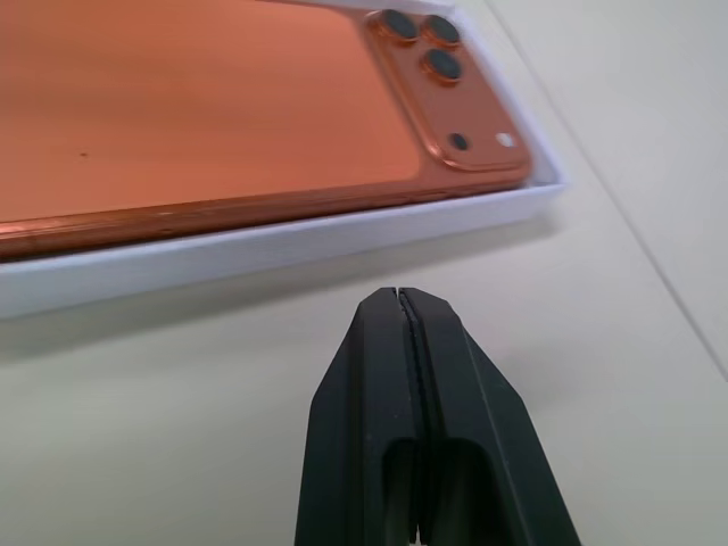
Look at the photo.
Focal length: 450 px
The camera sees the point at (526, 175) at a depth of 17 cm.
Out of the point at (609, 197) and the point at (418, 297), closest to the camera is the point at (418, 297).
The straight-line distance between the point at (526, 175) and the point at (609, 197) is 7 cm.
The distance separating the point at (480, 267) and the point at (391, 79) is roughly 8 cm.
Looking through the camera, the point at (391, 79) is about 17 cm away.
